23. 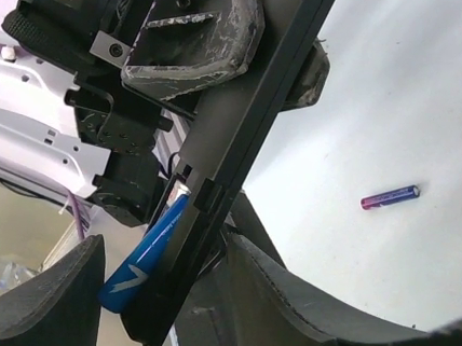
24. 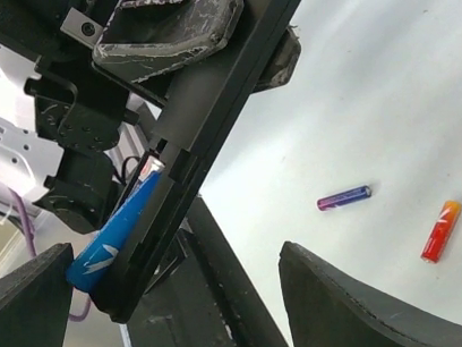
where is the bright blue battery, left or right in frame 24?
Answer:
left
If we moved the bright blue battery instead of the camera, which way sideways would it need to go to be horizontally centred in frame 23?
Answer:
right
